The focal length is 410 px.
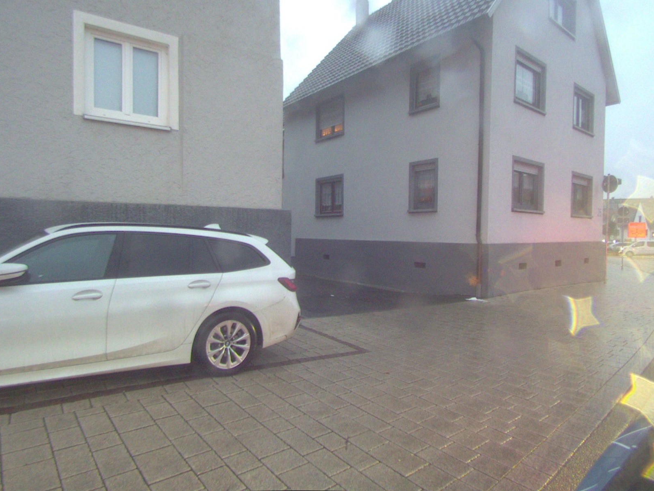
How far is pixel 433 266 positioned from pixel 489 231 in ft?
5.98

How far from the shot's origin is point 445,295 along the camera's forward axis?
10.4 meters

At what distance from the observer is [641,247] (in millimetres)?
49336

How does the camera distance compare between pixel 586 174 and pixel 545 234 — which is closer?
pixel 545 234

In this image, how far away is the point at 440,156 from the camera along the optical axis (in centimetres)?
1129

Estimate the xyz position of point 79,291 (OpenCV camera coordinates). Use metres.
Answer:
(-2.05, 0.37, 3.24)

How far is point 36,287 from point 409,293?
348 inches

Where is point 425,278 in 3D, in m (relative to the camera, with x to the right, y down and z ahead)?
(2.75, 0.89, 11.67)

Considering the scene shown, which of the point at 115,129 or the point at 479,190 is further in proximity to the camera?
the point at 479,190

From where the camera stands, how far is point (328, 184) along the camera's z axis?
15.4 metres

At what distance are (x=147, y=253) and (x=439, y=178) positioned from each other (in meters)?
9.22

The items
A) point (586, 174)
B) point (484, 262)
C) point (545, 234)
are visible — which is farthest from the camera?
point (586, 174)

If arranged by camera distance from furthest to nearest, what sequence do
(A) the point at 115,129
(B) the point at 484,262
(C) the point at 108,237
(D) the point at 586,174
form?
(D) the point at 586,174
(B) the point at 484,262
(A) the point at 115,129
(C) the point at 108,237

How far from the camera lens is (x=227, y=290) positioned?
3.98m

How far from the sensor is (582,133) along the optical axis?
13.9 m

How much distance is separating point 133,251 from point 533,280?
1109 centimetres

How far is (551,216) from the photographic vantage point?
12484 mm

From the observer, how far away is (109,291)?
3.36m

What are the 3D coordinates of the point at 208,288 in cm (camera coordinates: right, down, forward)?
(-115, 40, 388)

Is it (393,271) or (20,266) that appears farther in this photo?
(393,271)

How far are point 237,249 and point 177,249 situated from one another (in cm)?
62

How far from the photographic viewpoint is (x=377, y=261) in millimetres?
13093

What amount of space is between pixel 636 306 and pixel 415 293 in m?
4.85
